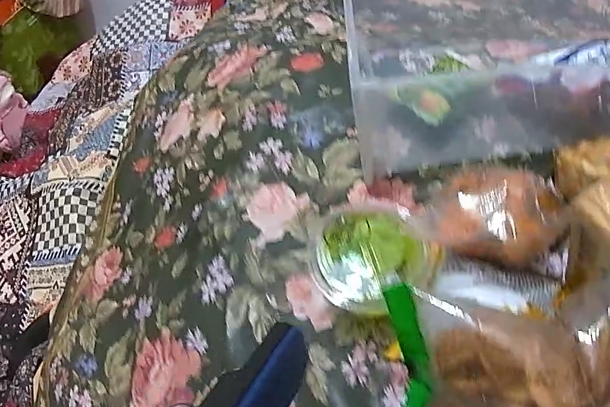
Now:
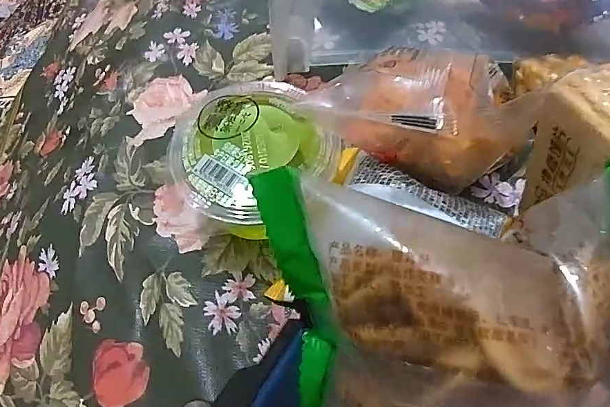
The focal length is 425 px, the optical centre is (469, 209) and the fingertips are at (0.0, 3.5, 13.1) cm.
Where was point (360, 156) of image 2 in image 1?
[447, 252]
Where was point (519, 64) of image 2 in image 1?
[558, 152]
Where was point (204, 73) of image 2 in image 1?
[302, 179]
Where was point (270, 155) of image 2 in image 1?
[383, 259]
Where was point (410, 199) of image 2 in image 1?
[486, 285]
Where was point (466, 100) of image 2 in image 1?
[520, 211]
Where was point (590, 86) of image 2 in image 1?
[603, 198]
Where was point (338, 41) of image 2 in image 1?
[410, 146]
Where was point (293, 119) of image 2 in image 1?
[396, 231]
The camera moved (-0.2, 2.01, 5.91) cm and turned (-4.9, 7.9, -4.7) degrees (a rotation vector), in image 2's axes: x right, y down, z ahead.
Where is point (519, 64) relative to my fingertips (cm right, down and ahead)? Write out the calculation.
Same point in image 1: (558, 152)
Lens distortion: too large to triangulate
Depth ≈ 20.5 cm
Right of the camera ≈ 2.5 cm
Down from the camera ≈ -7.3 cm
From the fingertips = (right, down, depth) - fingertips = (2.5, -7.3, 20.5) - (0.0, 3.5, 13.1) = (2.5, -10.8, 7.4) cm
Is that point where the fingertips would close? no
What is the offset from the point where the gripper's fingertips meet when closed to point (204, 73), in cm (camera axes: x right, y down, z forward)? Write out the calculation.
Same point in image 1: (302, 179)
Lens distortion: too large to triangulate
Depth ≈ 18.2 cm
Right of the camera ≈ -13.8 cm
Down from the camera ≈ -7.1 cm
From the fingertips = (right, down, depth) - fingertips = (-13.8, -7.1, 18.2) - (0.0, 3.5, 13.1) = (-13.8, -10.6, 5.1) cm
Is that point where the fingertips would close? no
